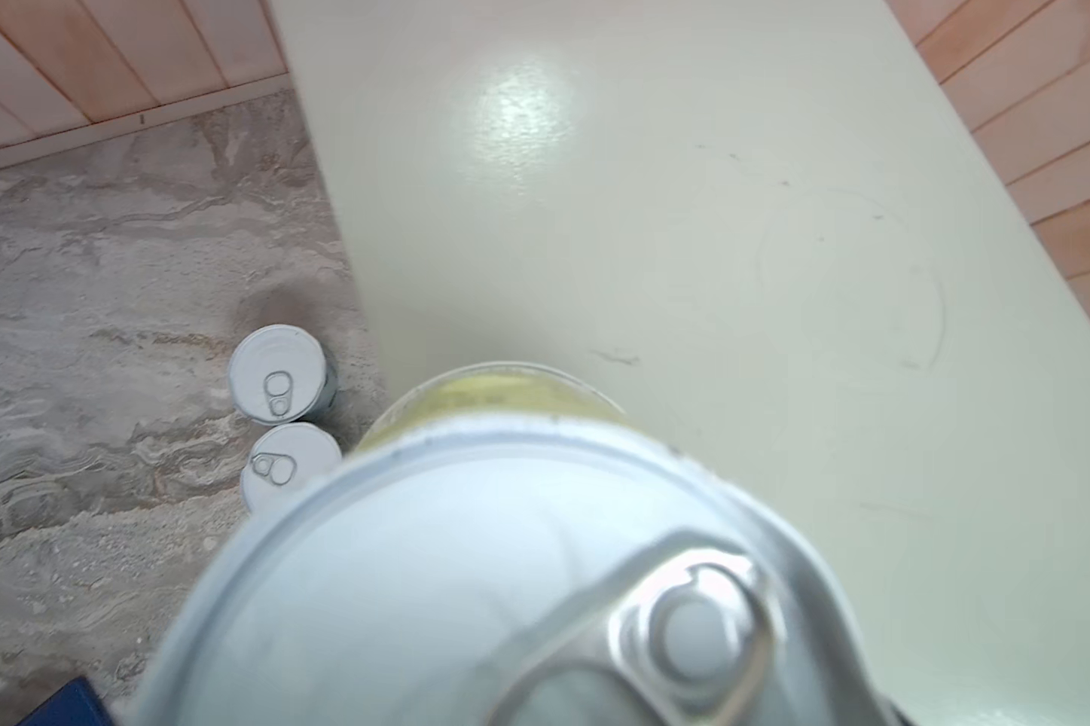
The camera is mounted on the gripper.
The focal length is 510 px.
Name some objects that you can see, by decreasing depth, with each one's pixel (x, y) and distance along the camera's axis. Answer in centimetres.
small white can: [278, 374]; 40.4 cm
small white can: [285, 459]; 38.7 cm

